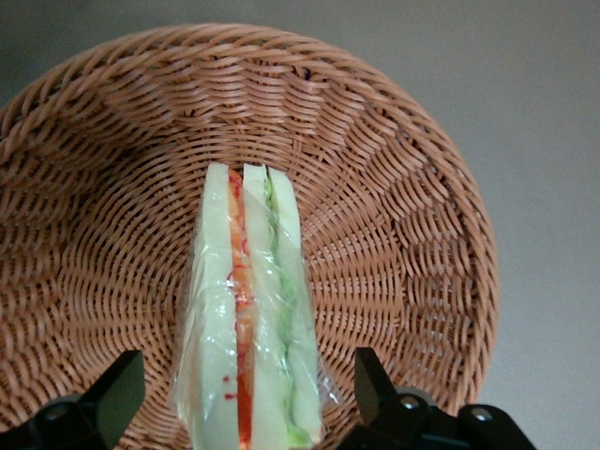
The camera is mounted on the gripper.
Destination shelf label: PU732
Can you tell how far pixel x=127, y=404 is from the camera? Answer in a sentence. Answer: The camera is 12.5 centimetres from pixel x=127, y=404.
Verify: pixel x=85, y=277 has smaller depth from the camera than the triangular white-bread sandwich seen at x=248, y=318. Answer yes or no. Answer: No
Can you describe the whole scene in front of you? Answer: A round, brown wicker basket sits on a plain grey surface. Inside it lies a white-bread sandwich in clear plastic wrap, with red and green fillings showing. Two black gripper fingers reach in from the bottom of the view.
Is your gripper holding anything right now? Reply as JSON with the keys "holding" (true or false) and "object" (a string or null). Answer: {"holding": false, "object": null}
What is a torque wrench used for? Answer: A torque wrench is used to tighten a nut or bolt to a set amount of torque.
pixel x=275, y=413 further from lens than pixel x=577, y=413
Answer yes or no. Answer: No
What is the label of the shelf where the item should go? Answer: The destination shelf label is PU732.
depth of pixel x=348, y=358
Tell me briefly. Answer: Roughly 23.9 centimetres.
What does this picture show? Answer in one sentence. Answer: It shows a plastic-wrapped sandwich lying in a woven basket, with the two black fingers of a gripper at the bottom edge.
